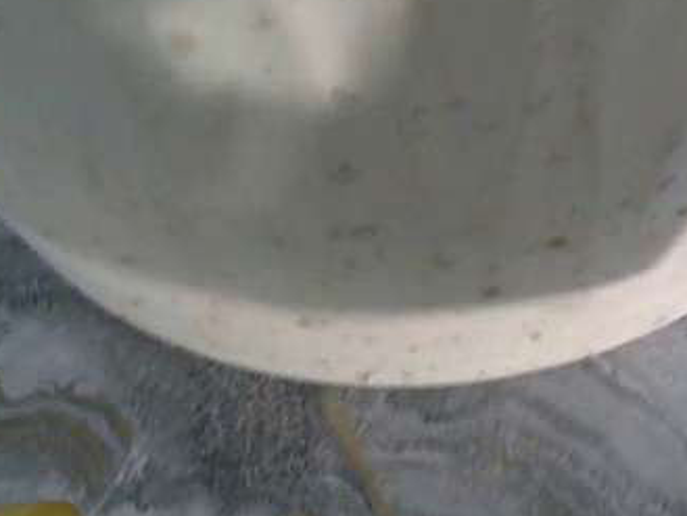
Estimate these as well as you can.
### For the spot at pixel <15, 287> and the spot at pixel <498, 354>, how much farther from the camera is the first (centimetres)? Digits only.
4.2

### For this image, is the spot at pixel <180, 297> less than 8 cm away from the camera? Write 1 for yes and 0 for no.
0

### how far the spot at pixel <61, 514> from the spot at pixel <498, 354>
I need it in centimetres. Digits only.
7.2

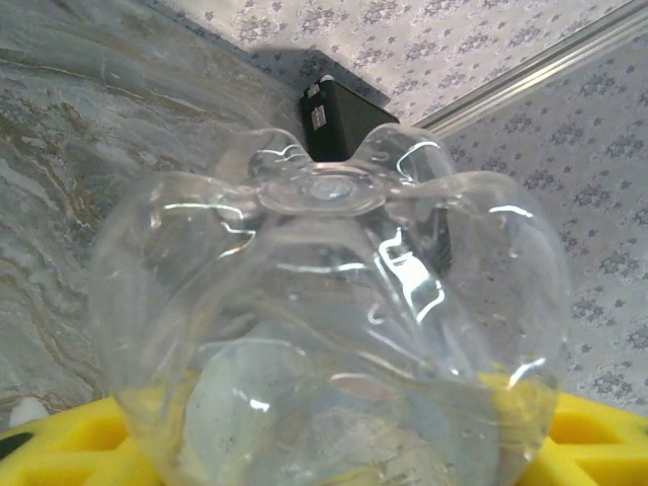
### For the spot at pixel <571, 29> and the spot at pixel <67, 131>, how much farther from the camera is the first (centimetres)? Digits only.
30.3

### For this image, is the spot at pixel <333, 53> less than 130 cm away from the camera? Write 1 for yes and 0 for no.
1

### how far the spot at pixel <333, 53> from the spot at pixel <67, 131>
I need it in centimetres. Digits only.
40.0

